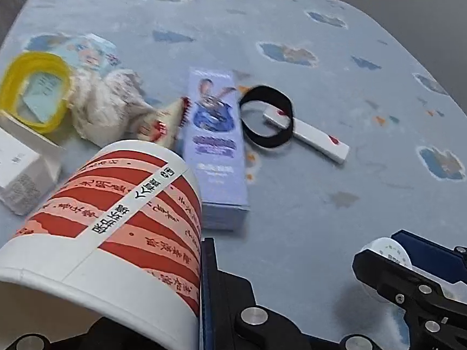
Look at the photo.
If x were measured rightward from the left edge, which of the red-and-white paper cup and the image centre would have the higher x, the centre or the object?
[1] the object
[2] the centre
[2]

Suppose the photo fades out column by column, beginning on the left. Is the milk carton seen at <6, 162> gone before the middle of the picture?
[1] yes
[2] no
[1]

